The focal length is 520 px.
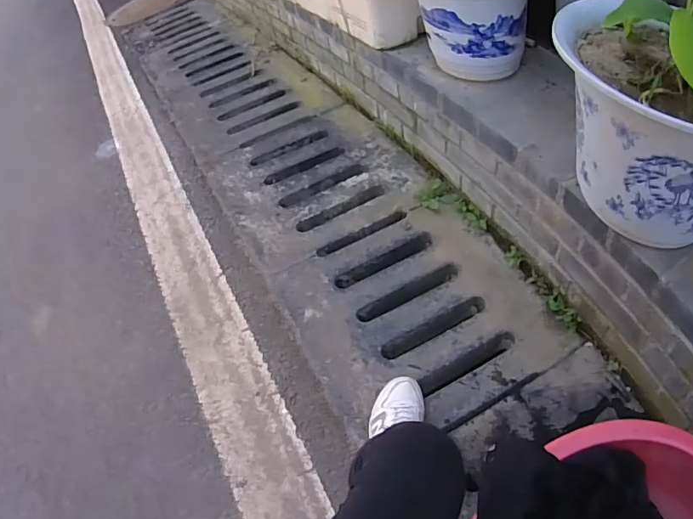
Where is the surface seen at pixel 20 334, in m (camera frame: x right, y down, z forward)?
(-0.809, 0.185, 1.114)

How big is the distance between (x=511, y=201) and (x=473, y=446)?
1.565 feet

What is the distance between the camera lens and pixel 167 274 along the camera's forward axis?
1183 mm

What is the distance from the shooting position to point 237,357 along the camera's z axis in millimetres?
1006

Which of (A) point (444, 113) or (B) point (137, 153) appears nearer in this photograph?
(A) point (444, 113)

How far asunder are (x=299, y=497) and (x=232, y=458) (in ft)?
0.49

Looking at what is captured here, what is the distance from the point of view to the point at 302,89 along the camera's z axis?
1617mm

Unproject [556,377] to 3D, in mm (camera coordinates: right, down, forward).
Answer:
(396, 207, 896)

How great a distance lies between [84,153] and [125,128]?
169 mm

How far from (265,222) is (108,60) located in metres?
1.47

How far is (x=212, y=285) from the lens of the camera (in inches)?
45.11

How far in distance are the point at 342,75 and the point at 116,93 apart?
0.96m

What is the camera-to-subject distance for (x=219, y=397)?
959 millimetres

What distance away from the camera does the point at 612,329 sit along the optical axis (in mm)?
866

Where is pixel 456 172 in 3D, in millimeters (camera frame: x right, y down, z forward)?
(256, -198, 1171)

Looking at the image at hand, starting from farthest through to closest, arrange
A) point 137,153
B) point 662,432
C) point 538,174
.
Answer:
point 137,153 → point 538,174 → point 662,432

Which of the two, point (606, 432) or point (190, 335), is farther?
point (190, 335)

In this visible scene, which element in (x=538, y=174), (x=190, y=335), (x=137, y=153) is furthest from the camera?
(x=137, y=153)

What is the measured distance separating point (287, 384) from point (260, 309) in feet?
0.63

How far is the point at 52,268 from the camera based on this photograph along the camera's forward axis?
1267 millimetres

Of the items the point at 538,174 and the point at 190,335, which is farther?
the point at 190,335

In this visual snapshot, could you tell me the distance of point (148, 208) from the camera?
1353mm

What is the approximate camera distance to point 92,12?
8.816ft
